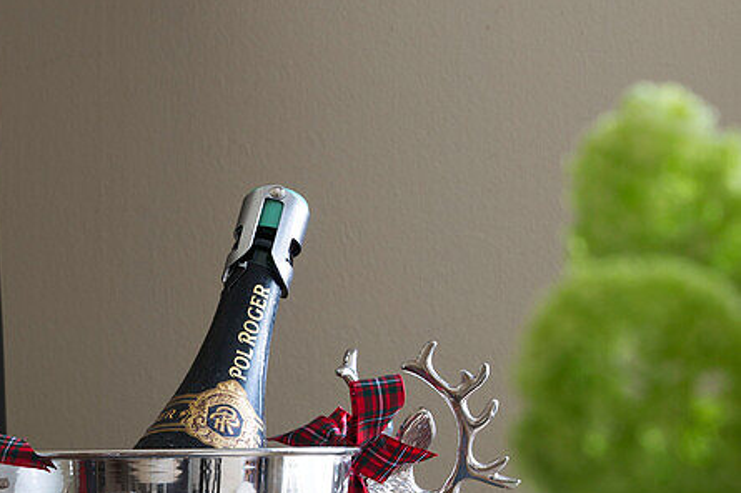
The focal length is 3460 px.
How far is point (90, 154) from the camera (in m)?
2.279
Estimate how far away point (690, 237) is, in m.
1.030
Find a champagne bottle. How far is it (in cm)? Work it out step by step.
Position in the image: (238, 333)
Edge pixels: (193, 447), (287, 187)
Size in the image = √((287 − 193)² + (447 − 187)²) = 276 px
Physical size ≈ 15.2 cm
Depth = focal length × physical size / size in the image = 3460 × 15.2 / 276 = 190.6 cm
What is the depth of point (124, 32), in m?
2.273
